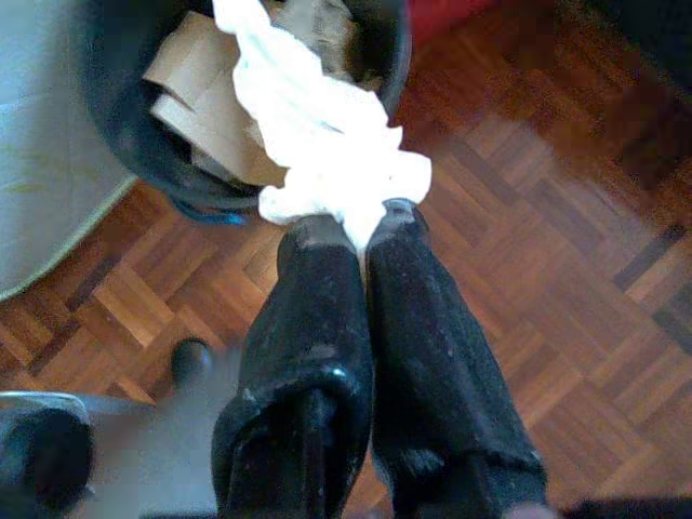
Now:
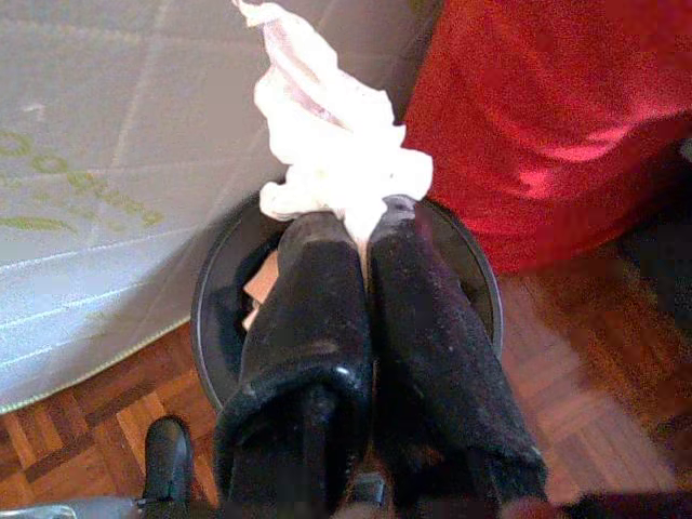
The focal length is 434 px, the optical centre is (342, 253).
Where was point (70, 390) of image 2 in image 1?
[41, 281]
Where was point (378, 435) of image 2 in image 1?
on the gripper
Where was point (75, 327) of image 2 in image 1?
out of view
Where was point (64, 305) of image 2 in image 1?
out of view
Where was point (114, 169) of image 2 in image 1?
out of view
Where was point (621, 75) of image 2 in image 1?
out of view
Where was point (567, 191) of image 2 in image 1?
out of view
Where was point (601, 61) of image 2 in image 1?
out of view
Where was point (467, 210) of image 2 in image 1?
out of view
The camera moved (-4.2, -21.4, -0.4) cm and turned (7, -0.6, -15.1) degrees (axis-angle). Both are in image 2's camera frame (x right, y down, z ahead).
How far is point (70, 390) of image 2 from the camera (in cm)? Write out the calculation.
Same point in image 1: (41, 281)
Lens distortion: small
Without the rotation = (41, 281) rotated by (-7, 0.6, 15.1) degrees = (43, 255)
Shift in y = 255 - 390 = -135 px
Pixels from centre = 255 - 253 = 2 px
Depth = (focal length * move down - pixels from centre * move ahead) / shift = (434 * (-21.4) - 2 * (-0.4)) / (-135) = (-9287.6 - (-0.8)) / (-135) = -9286.8 / (-135) = 68.8 cm
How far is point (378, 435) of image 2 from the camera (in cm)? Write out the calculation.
Same point in image 1: it moves with the camera, so can't triangulate
Depth by eye: about 6.3 cm
